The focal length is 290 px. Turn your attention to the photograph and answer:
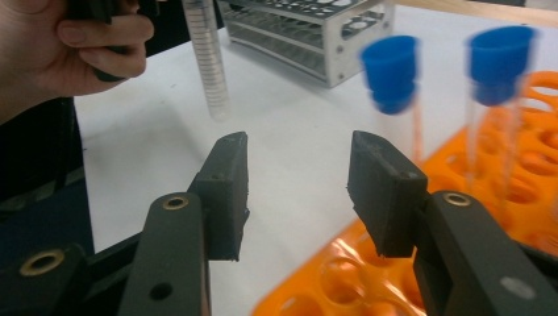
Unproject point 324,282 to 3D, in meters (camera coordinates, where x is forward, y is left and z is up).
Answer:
(0.120, -0.019, -0.052)

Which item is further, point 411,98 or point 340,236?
point 340,236

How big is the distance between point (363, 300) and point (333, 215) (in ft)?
0.293

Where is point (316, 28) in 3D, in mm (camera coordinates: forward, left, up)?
(314, -42, 143)

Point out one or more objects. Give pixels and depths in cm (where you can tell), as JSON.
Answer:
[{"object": "metal tube rack", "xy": [316, 25]}, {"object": "orange tube rack", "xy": [525, 198], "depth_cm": 12.9}]

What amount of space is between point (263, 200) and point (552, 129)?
17.9 cm

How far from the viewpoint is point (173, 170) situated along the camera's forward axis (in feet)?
0.882

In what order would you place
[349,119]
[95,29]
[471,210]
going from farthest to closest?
[349,119], [95,29], [471,210]

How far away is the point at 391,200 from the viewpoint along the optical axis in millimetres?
77

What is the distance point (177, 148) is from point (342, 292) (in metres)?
0.229

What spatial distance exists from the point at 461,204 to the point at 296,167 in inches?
6.77

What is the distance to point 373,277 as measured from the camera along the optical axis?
0.117 m

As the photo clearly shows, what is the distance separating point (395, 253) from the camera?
8.3 centimetres

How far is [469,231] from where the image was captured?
0.199 ft

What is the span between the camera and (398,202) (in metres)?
0.077

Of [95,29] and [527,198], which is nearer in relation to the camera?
[527,198]

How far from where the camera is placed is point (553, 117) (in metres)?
0.158

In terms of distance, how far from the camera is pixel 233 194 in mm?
78
